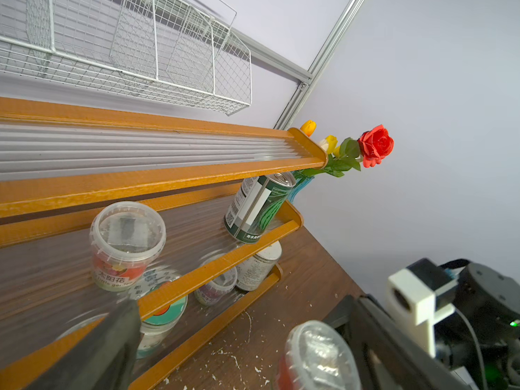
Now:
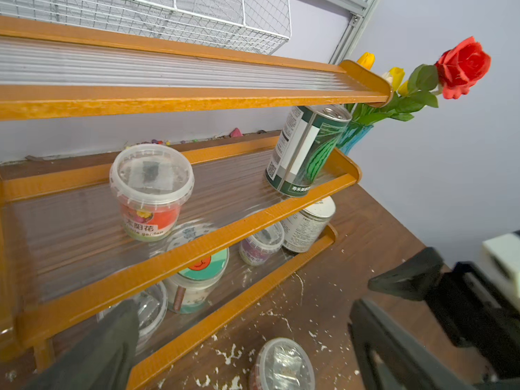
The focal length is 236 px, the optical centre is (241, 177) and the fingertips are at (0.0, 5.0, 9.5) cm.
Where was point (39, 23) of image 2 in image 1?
[46, 105]
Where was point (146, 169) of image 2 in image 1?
[124, 226]
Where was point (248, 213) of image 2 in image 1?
[207, 260]
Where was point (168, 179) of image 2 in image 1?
[143, 236]
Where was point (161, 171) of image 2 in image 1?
[137, 227]
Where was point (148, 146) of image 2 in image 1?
[125, 203]
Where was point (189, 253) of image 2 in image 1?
[155, 301]
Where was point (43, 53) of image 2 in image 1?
[52, 137]
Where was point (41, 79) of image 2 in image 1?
[55, 167]
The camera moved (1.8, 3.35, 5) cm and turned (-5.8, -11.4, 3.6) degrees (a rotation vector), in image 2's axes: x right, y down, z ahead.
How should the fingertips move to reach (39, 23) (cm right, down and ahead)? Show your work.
In image 1: (46, 105)
Lens distortion: small
With the camera's turn undone = (46, 105) rotated by (5.8, 11.4, -3.6) degrees = (106, 99)
Parallax in y = 99 - 23 = 76 px
Pixels from centre = 99 - 177 = -78 px
Depth = (focal length * move down - pixels from centre * move ahead) / parallax = (236 * 3.35 - (-78) * 5) / 76 = (790.6 - (-390)) / 76 = 1180.6 / 76 = 15.5 cm
Right of the camera: about -13.3 cm
Down from the camera: about -9.5 cm
Offset = (right, down, depth) - fingertips = (-13.3, -9.5, 15.5) - (0.0, 5.0, 9.5) = (-13.3, -14.5, 6.0) cm
Between the fingers? no
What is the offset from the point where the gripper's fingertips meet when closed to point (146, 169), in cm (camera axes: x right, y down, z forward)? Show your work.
In image 1: (124, 226)
Lens distortion: small
With the camera's turn undone = (124, 226) rotated by (5.8, 11.4, -3.6) degrees = (181, 204)
Parallax in x = 181 - 146 = 35 px
Pixels from centre = 181 - 241 = -60 px
Depth = (focal length * move right - pixels from centre * move ahead) / parallax = (236 * 1.8 - (-60) * 5) / 35 = (424.8 - (-300)) / 35 = 724.8 / 35 = 20.7 cm
Right of the camera = (x - centre x) * depth / focal length = (146 - 241) * 20.7 / 236 = -8.3 cm
Down from the camera = (y - centre y) * depth / focal length = (169 - 177) * 20.7 / 236 = -0.7 cm
Offset = (right, down, depth) - fingertips = (-8.3, -0.7, 20.7) - (0.0, 5.0, 9.5) = (-8.3, -5.7, 11.2) cm
Between the fingers? no
